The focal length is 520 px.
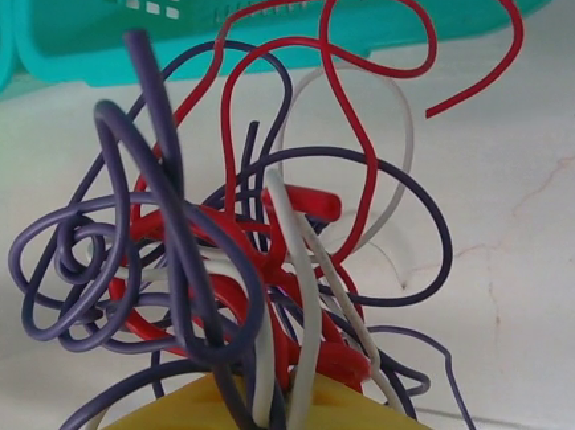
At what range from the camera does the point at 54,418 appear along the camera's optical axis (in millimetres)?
447

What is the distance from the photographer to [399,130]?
0.858 ft

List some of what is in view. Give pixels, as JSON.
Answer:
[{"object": "cables", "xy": [241, 253]}]

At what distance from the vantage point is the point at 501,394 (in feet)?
0.794

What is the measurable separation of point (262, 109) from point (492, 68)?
0.127 meters

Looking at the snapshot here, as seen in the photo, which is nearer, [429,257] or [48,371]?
[429,257]

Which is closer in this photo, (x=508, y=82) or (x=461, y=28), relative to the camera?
(x=461, y=28)

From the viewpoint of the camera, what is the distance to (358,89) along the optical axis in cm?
27.2

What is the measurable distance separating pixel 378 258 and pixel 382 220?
0.070 feet

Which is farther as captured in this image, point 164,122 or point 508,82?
point 508,82

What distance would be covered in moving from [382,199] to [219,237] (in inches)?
7.96

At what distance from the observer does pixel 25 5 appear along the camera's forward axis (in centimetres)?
25.6

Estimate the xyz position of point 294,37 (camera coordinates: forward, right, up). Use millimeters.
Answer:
(165, 2, 56)

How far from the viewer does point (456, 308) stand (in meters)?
0.251

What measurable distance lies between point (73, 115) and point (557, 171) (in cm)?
34.4

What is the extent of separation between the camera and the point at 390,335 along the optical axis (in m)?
0.270

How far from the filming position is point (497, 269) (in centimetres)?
24.0

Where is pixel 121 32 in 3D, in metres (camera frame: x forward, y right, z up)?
(0.289, -0.094, 0.104)
